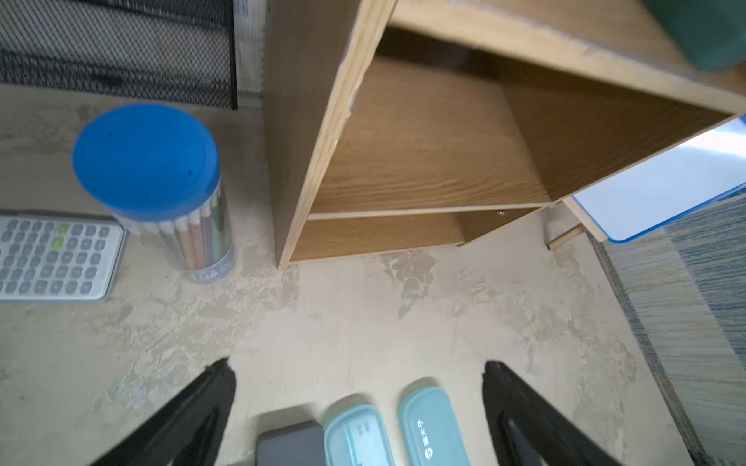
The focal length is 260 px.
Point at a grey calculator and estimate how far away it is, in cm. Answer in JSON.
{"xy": [60, 254], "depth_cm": 26.5}
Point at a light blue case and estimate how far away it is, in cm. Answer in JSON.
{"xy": [428, 423], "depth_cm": 32.6}
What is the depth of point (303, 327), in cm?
33.2
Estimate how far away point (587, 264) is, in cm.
58.2
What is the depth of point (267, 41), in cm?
31.7
